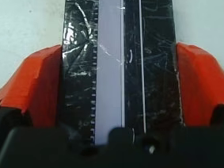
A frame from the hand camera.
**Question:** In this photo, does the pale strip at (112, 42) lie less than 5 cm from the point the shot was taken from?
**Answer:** nope

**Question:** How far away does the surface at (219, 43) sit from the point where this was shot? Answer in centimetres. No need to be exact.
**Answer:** 15 cm

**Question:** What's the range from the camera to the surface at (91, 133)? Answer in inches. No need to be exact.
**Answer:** 4 in

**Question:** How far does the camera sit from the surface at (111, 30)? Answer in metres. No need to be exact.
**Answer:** 0.12 m

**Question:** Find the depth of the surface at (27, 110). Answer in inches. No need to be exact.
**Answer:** 3 in

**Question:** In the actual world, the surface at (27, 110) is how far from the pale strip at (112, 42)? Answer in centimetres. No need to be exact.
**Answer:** 5 cm

